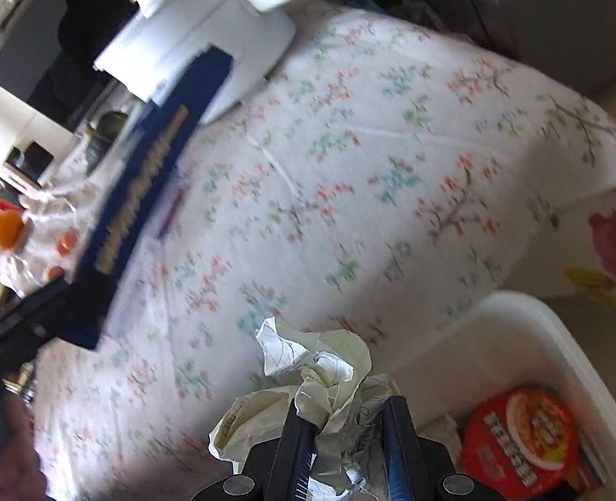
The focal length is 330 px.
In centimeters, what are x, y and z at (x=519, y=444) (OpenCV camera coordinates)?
(20.2, 18.3, 30.2)

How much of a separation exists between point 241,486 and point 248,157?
0.36 m

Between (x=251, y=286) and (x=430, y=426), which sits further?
(x=430, y=426)

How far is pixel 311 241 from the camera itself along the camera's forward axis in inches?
10.70

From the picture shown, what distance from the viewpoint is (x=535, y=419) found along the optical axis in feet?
1.01

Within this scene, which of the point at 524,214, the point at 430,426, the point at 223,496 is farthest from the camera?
the point at 430,426

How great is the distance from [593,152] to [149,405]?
1.318ft

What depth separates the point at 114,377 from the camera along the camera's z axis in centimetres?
37.6

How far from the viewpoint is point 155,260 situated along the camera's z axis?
42.1 cm

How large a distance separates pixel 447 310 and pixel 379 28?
0.31m

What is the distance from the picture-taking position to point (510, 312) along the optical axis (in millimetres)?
217

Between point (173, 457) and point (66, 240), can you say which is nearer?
point (173, 457)

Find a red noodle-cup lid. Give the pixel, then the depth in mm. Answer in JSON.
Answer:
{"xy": [519, 444], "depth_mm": 302}

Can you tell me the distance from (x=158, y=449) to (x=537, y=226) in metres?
0.34

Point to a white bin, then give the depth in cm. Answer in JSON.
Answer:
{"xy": [569, 363], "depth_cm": 17.7}

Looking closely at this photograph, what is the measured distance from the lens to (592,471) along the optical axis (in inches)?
10.03

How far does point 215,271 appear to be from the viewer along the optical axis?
33.1cm

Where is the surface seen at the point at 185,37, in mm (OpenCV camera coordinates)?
(-142, -242, 381)

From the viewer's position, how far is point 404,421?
9.2cm
